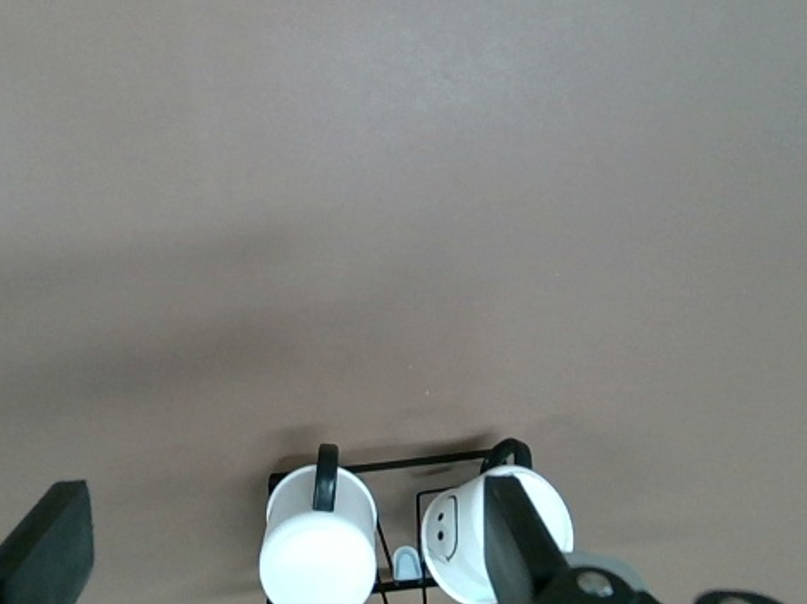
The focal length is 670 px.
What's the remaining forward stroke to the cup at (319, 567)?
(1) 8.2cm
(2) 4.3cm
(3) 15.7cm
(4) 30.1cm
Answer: (4)
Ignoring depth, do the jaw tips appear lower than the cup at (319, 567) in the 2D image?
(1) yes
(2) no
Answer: (2)
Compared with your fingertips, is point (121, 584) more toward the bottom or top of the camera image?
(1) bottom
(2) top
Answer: (1)
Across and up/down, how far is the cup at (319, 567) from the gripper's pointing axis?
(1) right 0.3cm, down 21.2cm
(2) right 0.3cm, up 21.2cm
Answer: (1)
